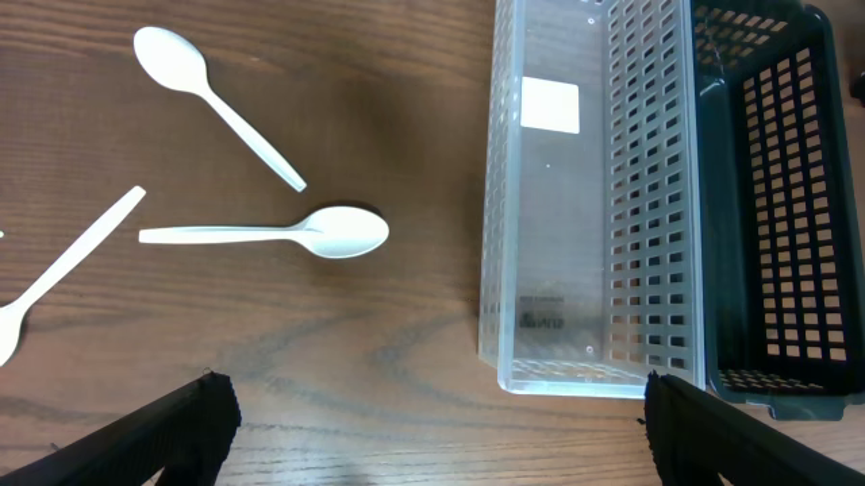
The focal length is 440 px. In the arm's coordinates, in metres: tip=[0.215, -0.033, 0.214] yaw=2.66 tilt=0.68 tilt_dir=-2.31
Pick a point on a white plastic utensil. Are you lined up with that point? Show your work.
White plastic utensil: at (343, 231)
Spot straight below the gripper: (370, 350)
Offset right in the image ≈ -0.022 m
Offset up in the image ≈ 0.083 m
Image right, in the arm's axes = (cos(yaw), sin(yaw)) = (cos(2.66), sin(2.66)) = (-0.886, 0.463)
Image up, in the arm's axes = (-sin(yaw), cos(yaw)) = (-0.463, -0.886)
Move = offset right * image right + offset up * image up = -0.022 * (-0.886, 0.463) + 0.083 * (-0.463, -0.886) = (-0.019, -0.084) m
Goal = tip + move = (0.215, -0.033) + (-0.019, -0.084) = (0.196, -0.117) m
Length of the move = sqrt((-0.019)^2 + (-0.084)^2) = 0.086 m
Lined up (within 0.02 m)? 0.086 >= 0.02, so no
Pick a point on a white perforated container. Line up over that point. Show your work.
White perforated container: at (592, 309)
Spot straight below the gripper: (370, 350)
Offset right in the image ≈ 0.174 m
Offset up in the image ≈ 0.031 m
Image right, in the arm's axes = (cos(yaw), sin(yaw)) = (cos(2.66), sin(2.66)) = (-0.886, 0.463)
Image up, in the arm's axes = (-sin(yaw), cos(yaw)) = (-0.463, -0.886)
Move = offset right * image right + offset up * image up = 0.174 * (-0.886, 0.463) + 0.031 * (-0.463, -0.886) = (-0.169, 0.053) m
Goal = tip + move = (0.215, -0.033) + (-0.169, 0.053) = (0.046, 0.020) m
Length of the move = sqrt((-0.169)^2 + 0.053^2) = 0.177 m
Lined up before moving (within 0.02 m)? 0.177 >= 0.02, so no
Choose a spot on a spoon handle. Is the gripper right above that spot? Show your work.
Spoon handle: at (260, 146)
Spot straight below the gripper: (370, 350)
Offset right in the image ≈ -0.085 m
Offset up in the image ≈ 0.145 m
Image right, in the arm's axes = (cos(yaw), sin(yaw)) = (cos(2.66), sin(2.66)) = (-0.886, 0.463)
Image up, in the arm's axes = (-sin(yaw), cos(yaw)) = (-0.463, -0.886)
Move = offset right * image right + offset up * image up = -0.085 * (-0.886, 0.463) + 0.145 * (-0.463, -0.886) = (0.008, -0.168) m
Goal = tip + move = (0.215, -0.033) + (0.008, -0.168) = (0.223, -0.201) m
Length of the move = sqrt(0.008^2 + (-0.168)^2) = 0.168 m
Lined up (within 0.02 m)? 0.168 >= 0.02, so no
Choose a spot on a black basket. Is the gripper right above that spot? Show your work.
Black basket: at (781, 257)
Spot straight below the gripper: (370, 350)
Offset right in the image ≈ 0.320 m
Offset up in the image ≈ 0.074 m
Image right, in the arm's axes = (cos(yaw), sin(yaw)) = (cos(2.66), sin(2.66)) = (-0.886, 0.463)
Image up, in the arm's axes = (-sin(yaw), cos(yaw)) = (-0.463, -0.886)
Move = offset right * image right + offset up * image up = 0.320 * (-0.886, 0.463) + 0.074 * (-0.463, -0.886) = (-0.318, 0.083) m
Goal = tip + move = (0.215, -0.033) + (-0.318, 0.083) = (-0.103, 0.050) m
Length of the move = sqrt((-0.318)^2 + 0.083^2) = 0.329 m
Lined up (within 0.02 m)? 0.329 >= 0.02, so no
